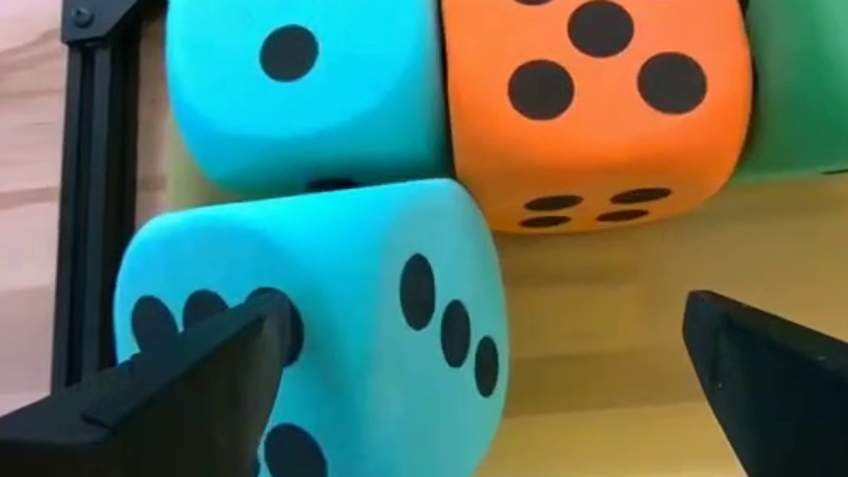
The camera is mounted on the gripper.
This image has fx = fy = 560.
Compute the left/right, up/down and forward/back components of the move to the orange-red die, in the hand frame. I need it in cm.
right: 3.0, then up: 4.3, then forward: 4.9

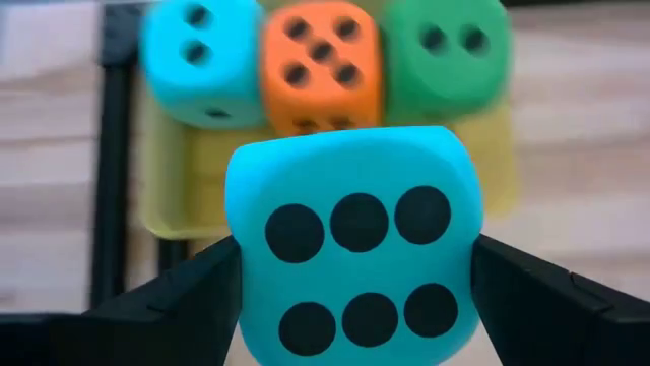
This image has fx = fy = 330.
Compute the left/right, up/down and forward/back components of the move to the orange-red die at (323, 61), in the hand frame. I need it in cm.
left: 1.4, then up: 5.8, then forward: 13.2

